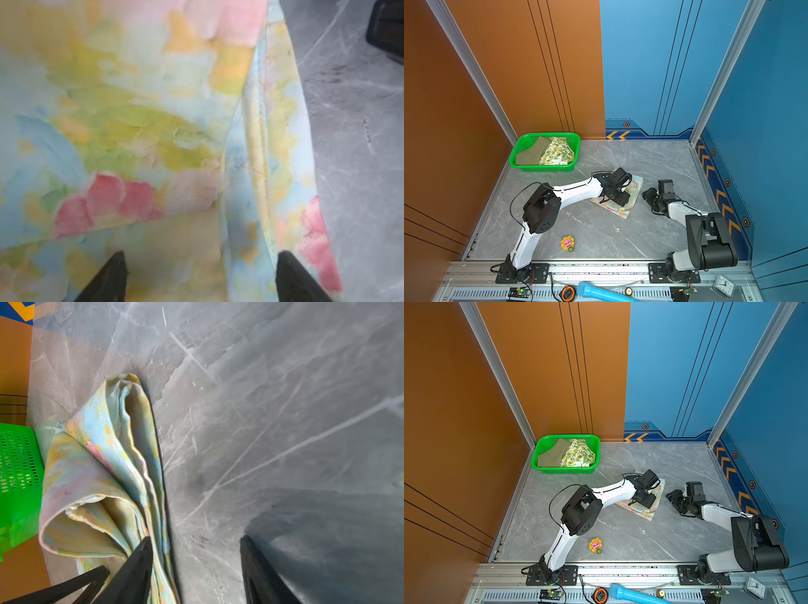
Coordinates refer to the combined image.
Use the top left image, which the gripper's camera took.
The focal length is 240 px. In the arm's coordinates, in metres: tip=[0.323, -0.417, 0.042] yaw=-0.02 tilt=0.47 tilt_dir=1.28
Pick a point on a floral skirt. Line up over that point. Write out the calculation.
Floral skirt: at (53, 84)
Going straight down, the gripper lands at: (196, 244)
Gap right in the picture ≈ -0.056 m
Gap up in the picture ≈ 0.067 m
Picture right, in the arm's axes = (cos(yaw), sin(yaw)) = (cos(-0.02), sin(-0.02)) = (1.000, -0.020)
Picture up, in the arm's axes = (-sin(yaw), cos(yaw)) = (0.020, 1.000)
Move = gap right × picture right + gap up × picture up = -0.056 × (1.000, -0.020) + 0.067 × (0.020, 1.000) = (-0.055, 0.068) m
Target = tip + move = (0.323, -0.417) + (-0.055, 0.068) = (0.268, -0.349) m
Distance to move = √((-0.055)² + 0.068²) = 0.087 m
Lined up before the move (within 0.02 m)? 0.087 ≥ 0.02, so no
